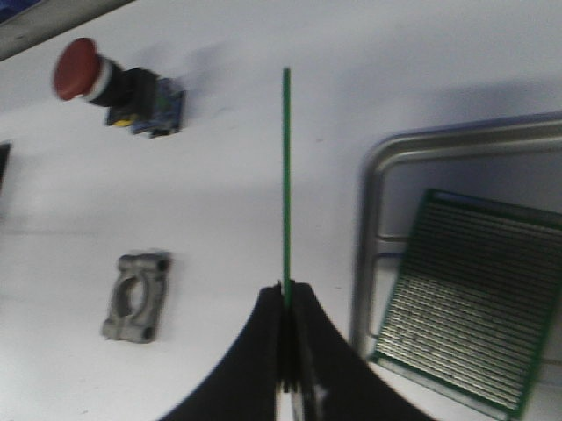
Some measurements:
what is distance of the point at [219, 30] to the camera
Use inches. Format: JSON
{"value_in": 12.0}
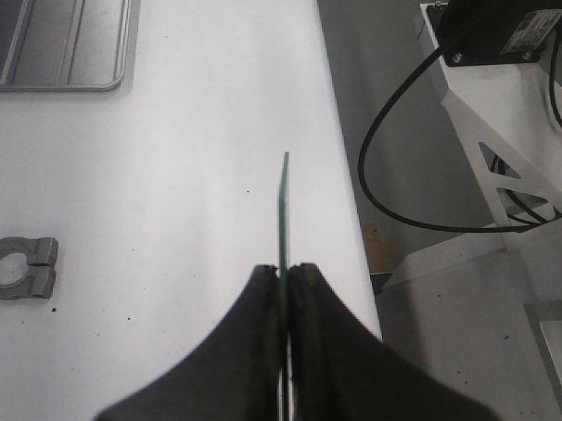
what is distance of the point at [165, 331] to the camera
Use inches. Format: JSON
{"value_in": 11.9}
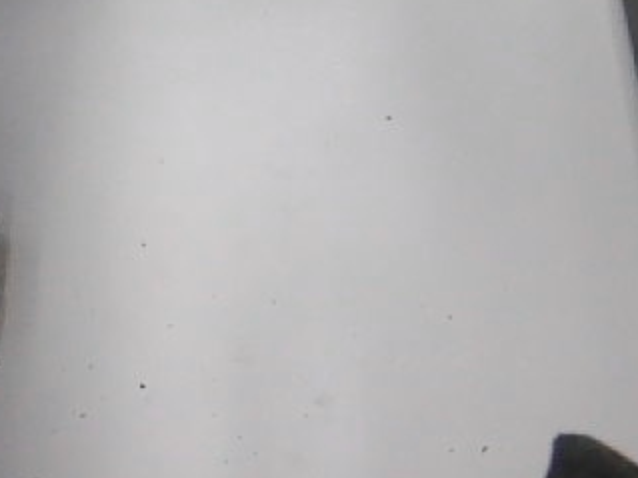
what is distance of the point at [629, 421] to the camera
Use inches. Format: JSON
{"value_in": 11.7}
